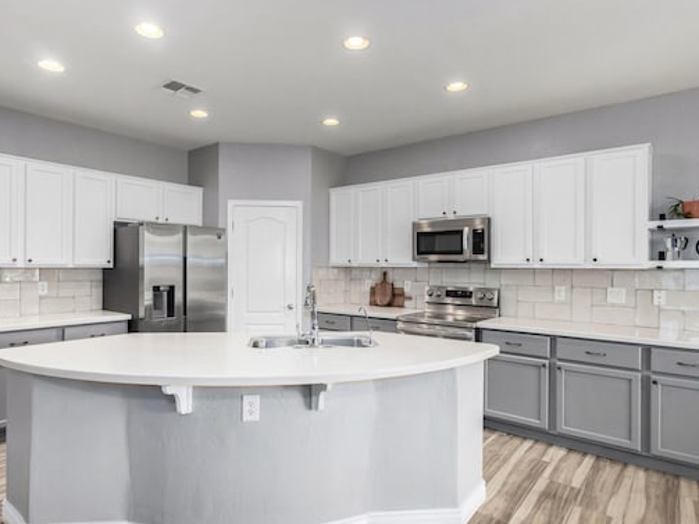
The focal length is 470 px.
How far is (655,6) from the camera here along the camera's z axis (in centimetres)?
241

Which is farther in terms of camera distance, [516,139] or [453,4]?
[516,139]

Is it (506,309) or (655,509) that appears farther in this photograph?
(506,309)

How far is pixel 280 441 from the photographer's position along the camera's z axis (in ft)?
7.25

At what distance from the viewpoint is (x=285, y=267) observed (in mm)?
5118

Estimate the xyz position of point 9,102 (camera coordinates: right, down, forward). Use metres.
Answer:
(-2.78, -1.31, 3.87)

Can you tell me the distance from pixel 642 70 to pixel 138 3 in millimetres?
3144

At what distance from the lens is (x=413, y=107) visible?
398cm

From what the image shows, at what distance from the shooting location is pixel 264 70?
3.23 metres

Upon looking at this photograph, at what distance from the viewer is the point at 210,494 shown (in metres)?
2.19

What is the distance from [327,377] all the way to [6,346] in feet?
9.27

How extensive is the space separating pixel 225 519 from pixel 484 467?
1.80m

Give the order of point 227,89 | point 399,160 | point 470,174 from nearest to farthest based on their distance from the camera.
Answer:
point 227,89 → point 470,174 → point 399,160

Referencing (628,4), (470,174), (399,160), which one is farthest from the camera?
(399,160)

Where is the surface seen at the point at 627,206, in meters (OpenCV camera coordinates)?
(2.07, -0.41, 3.51)

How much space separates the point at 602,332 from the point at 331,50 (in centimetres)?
268

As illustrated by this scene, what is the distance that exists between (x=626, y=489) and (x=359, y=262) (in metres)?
3.12

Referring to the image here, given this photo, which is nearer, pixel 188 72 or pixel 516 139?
pixel 188 72

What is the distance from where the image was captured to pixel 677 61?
3055 millimetres

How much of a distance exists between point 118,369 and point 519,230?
328 cm

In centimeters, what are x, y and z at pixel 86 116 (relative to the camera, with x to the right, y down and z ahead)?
(-233, -129, 420)

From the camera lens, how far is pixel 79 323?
152 inches

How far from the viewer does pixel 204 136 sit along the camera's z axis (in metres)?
4.85
